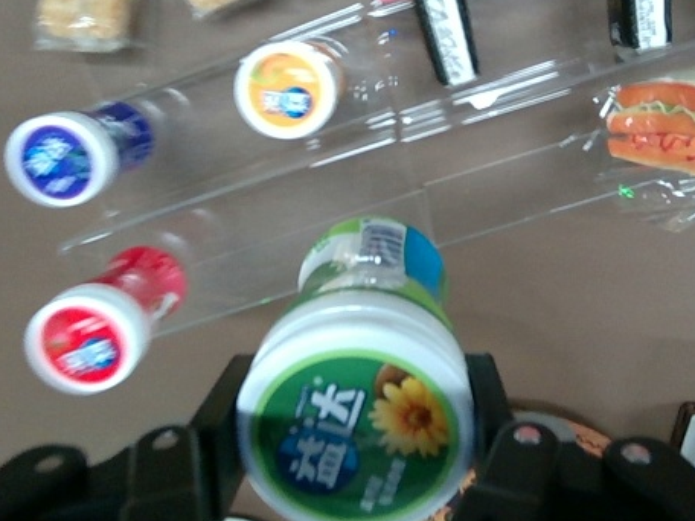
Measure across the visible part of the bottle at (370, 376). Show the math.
True span ≈ 4.9 cm
Endpoints: (241, 389), (465, 367)
Span in pixels = √((465 - 241)² + (389 - 367)²) = 225 px
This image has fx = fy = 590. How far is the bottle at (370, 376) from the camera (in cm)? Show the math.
Depth = focal length · true span / span in pixels = 590 · 4.9 / 225 = 12.8 cm
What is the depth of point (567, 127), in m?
0.508
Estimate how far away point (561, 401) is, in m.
0.568
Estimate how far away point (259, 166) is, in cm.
51.6
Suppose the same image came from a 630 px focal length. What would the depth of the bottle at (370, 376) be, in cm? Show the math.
Depth = focal length · true span / span in pixels = 630 · 4.9 / 225 = 13.7 cm
